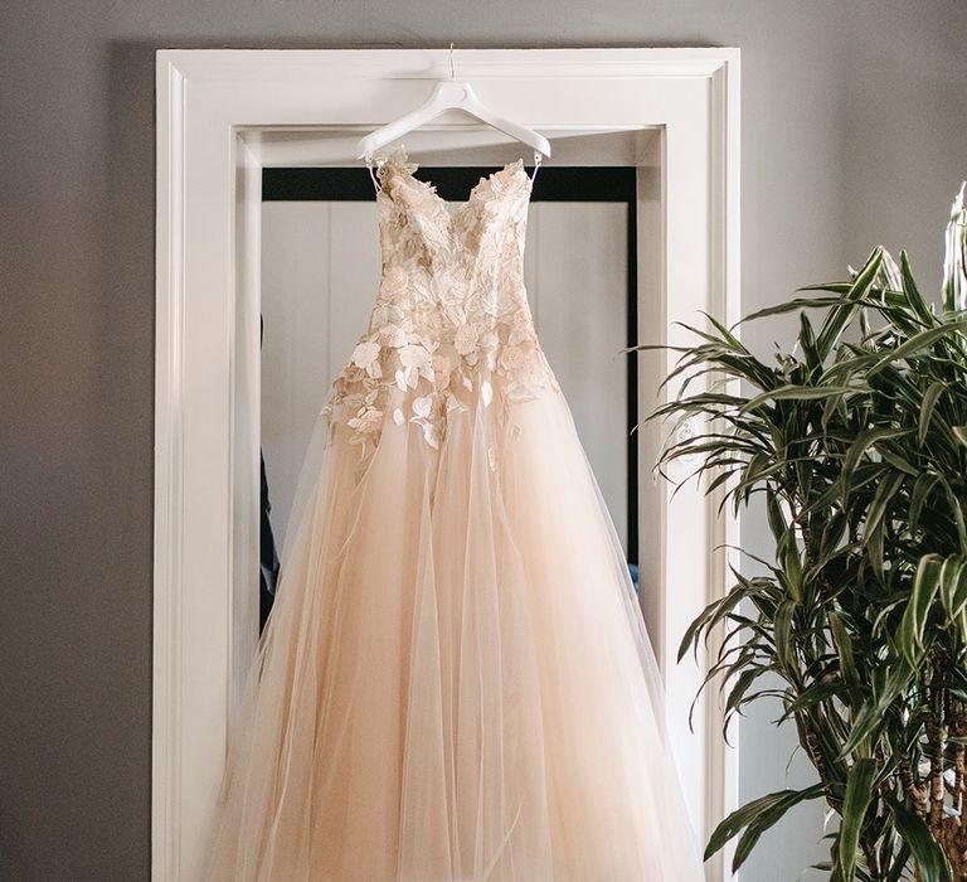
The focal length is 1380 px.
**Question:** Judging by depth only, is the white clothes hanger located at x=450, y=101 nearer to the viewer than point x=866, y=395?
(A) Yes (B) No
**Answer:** B

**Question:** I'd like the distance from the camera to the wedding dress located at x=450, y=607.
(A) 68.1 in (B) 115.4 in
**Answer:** B

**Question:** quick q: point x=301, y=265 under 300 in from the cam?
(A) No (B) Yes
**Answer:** B

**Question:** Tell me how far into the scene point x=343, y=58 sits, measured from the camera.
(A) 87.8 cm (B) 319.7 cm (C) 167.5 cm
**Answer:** B

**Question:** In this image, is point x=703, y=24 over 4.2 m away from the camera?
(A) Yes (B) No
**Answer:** B

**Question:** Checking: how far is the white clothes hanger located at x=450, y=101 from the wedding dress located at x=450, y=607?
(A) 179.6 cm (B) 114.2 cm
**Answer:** B

